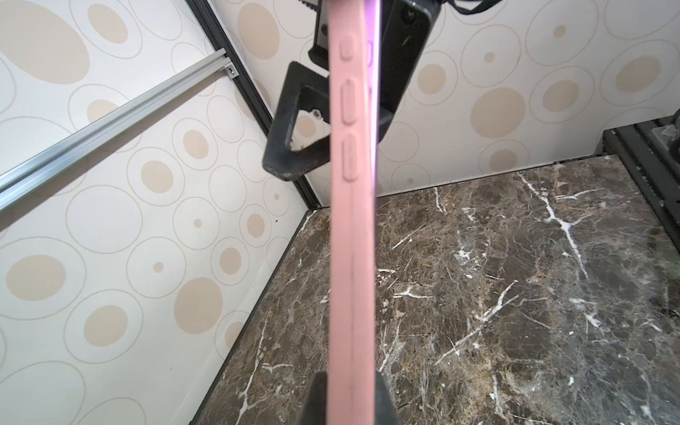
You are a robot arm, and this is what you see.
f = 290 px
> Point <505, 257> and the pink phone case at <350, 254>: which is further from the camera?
point <505, 257>
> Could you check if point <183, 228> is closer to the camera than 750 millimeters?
yes
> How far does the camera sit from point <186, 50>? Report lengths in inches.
about 25.3 inches
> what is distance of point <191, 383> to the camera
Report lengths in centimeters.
about 55.7 centimeters
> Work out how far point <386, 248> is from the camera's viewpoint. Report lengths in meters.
about 0.610 meters
